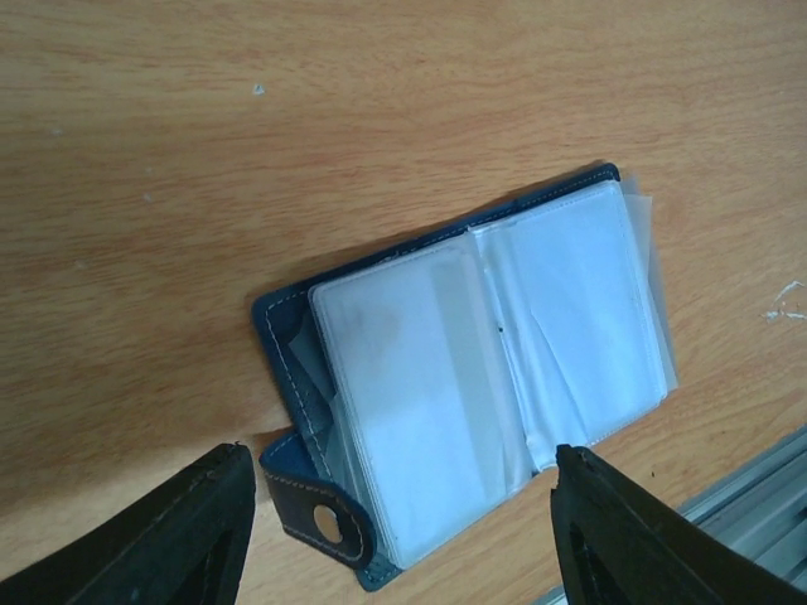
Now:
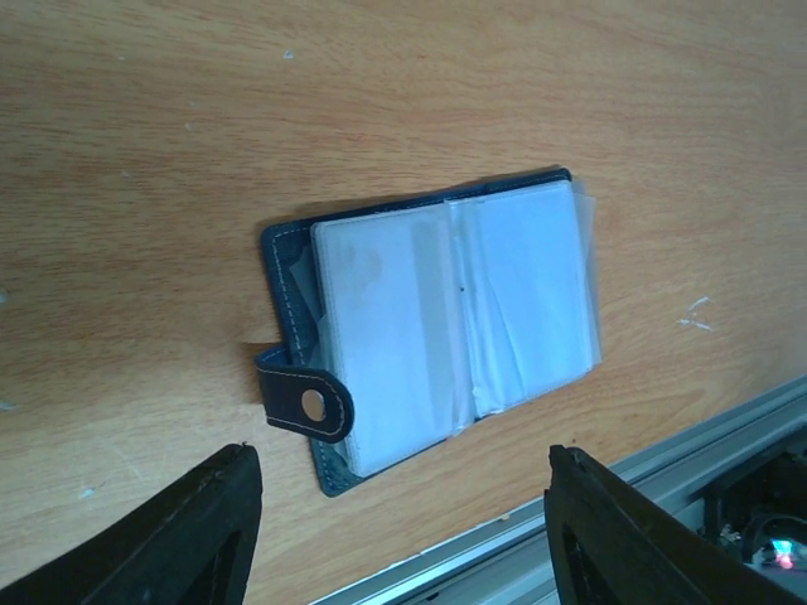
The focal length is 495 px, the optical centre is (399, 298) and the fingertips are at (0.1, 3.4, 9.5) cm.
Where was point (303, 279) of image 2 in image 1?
[306, 354]
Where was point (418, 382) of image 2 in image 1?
[458, 448]
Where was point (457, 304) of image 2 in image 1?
[496, 348]
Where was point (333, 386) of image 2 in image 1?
[345, 505]
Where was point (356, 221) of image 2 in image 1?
[361, 276]
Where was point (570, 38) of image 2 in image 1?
[600, 5]
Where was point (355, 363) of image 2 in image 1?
[381, 441]
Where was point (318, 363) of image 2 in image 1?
[336, 449]
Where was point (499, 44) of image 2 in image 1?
[514, 29]
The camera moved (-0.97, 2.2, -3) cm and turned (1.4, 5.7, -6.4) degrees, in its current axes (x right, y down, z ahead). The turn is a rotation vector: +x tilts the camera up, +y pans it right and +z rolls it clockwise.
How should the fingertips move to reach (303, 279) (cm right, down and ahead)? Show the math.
In image 1: (306, 354)
Lens distortion: small
With the camera's turn undone = (306, 354) rotated by (-1.4, -5.7, 6.4) degrees = (247, 354)
Disparity in y = 354 − 279 = 75 px
Pixels from centre = 354 − 298 = 56 px
Depth = (focal length × move down − pixels from centre × move ahead) / disparity = (495 × 2.2 − 56 × (-3)) / 75 = (1089 − (-168)) / 75 = 1257 / 75 = 16.8 cm
Right of the camera = (x − centre x) × depth / focal length = (303 − 399) × 16.8 / 495 = -3.3 cm
Down from the camera = (y − centre y) × depth / focal length = (279 − 298) × 16.8 / 495 = -0.6 cm
Offset = (right, down, depth) − fingertips = (-3.3, -0.6, 16.8) − (0.1, 3.4, 9.5) = (-3.4, -4.0, 7.3) cm
Between the fingers? no
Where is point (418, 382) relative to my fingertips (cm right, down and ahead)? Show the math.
In image 1: (458, 448)
Lens distortion: small
With the camera's turn undone = (458, 448) rotated by (-1.4, -5.7, 6.4) degrees = (391, 463)
Disparity in y = 463 − 382 = 81 px
Pixels from centre = 463 − 298 = 165 px
Depth = (focal length × move down − pixels from centre × move ahead) / disparity = (495 × 2.2 − 165 × (-3)) / 81 = (1089 − (-495)) / 81 = 1584 / 81 = 19.6 cm
Right of the camera = (x − centre x) × depth / focal length = (418 − 399) × 19.6 / 495 = 0.8 cm
Down from the camera = (y − centre y) × depth / focal length = (382 − 298) × 19.6 / 495 = 3.3 cm
Offset = (right, down, depth) − fingertips = (0.8, 3.3, 19.6) − (0.1, 3.4, 9.5) = (0.7, -0.1, 10.1) cm
Between the fingers? no
